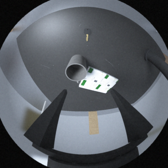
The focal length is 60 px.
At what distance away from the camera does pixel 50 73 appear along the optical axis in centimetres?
27.1

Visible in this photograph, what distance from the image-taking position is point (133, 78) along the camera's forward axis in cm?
29.8

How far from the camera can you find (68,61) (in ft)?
0.760

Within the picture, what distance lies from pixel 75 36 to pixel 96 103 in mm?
572

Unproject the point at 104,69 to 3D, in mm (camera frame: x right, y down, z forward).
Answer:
(105, -72, 263)

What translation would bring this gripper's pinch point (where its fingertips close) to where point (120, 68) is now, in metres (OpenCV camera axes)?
(0.187, -0.097, 0.138)

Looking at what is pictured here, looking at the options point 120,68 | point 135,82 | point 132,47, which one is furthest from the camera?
point 135,82

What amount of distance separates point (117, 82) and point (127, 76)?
0.084m

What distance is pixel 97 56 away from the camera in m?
0.216

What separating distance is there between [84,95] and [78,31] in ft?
1.319

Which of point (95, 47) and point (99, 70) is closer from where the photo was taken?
point (95, 47)

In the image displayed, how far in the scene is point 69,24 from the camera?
0.374 ft

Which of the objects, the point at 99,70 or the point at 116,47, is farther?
the point at 99,70

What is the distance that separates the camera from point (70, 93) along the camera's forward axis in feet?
1.346

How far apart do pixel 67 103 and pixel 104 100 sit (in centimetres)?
36.8

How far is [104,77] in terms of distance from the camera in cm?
28.8

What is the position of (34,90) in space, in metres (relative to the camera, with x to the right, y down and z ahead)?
(-1.805, 0.225, 1.489)

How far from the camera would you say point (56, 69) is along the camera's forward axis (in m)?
0.257

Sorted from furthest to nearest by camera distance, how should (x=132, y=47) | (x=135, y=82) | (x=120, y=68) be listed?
(x=135, y=82), (x=120, y=68), (x=132, y=47)

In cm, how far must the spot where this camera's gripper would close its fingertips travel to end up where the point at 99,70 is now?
17.7

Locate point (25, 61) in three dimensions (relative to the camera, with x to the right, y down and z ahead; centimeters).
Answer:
(-35.9, -13.5, 18.8)

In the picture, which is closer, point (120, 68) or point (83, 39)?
point (83, 39)

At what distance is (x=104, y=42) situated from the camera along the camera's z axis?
0.555 ft

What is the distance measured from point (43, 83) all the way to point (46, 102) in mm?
2534

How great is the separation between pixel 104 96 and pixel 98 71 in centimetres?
27.6
